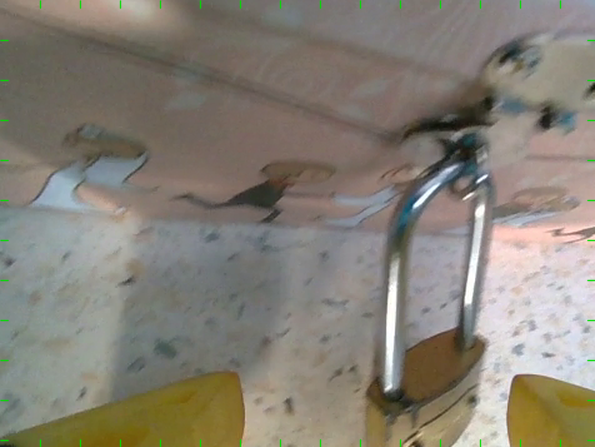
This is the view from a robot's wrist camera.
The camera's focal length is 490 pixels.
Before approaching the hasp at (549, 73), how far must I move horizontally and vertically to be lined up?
2.3 cm right / 6.1 cm up.

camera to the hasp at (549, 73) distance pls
6.5 cm.

